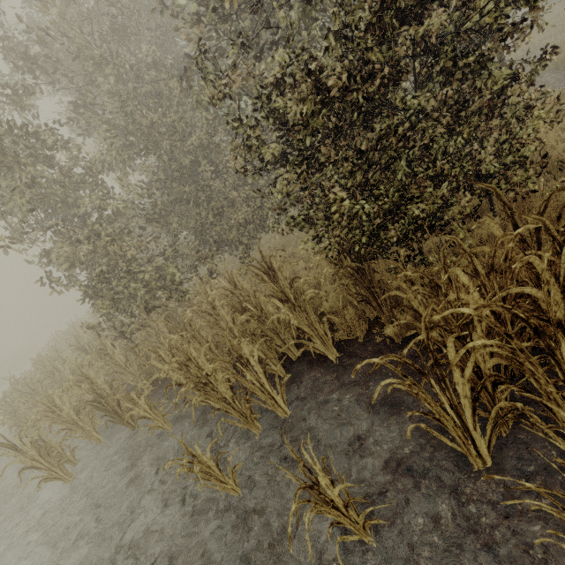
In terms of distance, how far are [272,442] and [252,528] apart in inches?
37.5

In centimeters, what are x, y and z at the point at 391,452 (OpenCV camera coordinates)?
(114, 178, 296)

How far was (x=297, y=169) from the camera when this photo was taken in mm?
3082

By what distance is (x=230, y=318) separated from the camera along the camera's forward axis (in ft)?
18.6

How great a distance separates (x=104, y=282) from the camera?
6414 mm

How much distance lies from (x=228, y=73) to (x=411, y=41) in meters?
1.98

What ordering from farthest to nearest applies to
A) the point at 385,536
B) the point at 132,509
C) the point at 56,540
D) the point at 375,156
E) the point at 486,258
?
the point at 56,540, the point at 132,509, the point at 486,258, the point at 375,156, the point at 385,536

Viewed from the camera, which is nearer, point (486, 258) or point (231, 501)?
point (231, 501)

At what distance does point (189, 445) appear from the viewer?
489 cm

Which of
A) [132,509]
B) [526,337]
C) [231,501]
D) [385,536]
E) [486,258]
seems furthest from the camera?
[132,509]

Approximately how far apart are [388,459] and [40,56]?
11755 millimetres

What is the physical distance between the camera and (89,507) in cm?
511

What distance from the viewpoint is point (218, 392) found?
12.3ft

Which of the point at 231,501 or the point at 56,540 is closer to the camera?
the point at 231,501

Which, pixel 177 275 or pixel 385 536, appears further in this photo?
pixel 177 275

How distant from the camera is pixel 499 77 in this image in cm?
335

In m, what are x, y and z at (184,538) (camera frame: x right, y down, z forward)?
(-1.24, 3.22, 3.56)

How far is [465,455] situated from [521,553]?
0.68 m

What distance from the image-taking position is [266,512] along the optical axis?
10.6 ft

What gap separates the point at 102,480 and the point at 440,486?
6.13 meters

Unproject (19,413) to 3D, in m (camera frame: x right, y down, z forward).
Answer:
(-7.74, 3.86, 8.33)

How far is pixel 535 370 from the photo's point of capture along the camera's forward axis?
5.51 ft

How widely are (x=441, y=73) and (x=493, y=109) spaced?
31.0 inches
